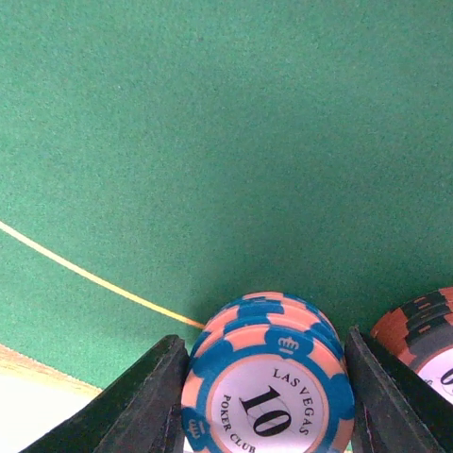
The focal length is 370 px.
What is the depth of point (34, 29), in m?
0.073
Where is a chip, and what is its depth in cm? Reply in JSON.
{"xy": [267, 391], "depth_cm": 8.2}
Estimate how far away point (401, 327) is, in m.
0.089
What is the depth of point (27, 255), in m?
0.094
